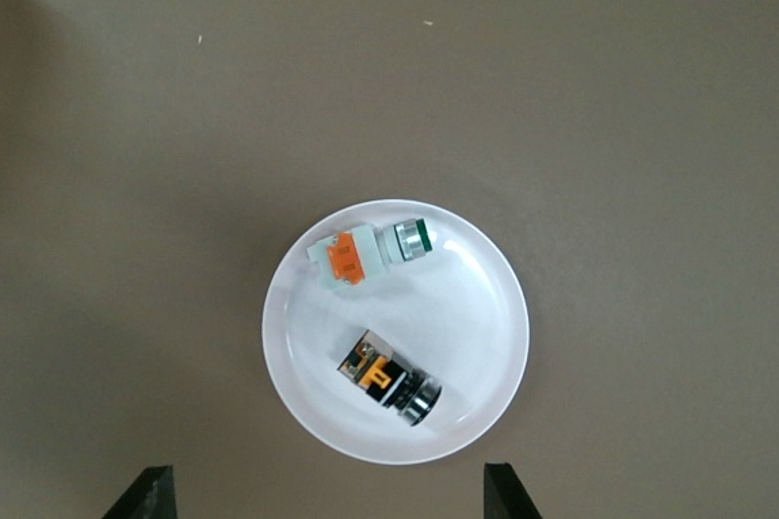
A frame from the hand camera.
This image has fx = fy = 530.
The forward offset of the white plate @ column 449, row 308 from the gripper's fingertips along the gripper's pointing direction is 20.6 centimeters.
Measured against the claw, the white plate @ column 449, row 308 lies right.
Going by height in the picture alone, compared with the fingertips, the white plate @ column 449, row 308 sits higher.
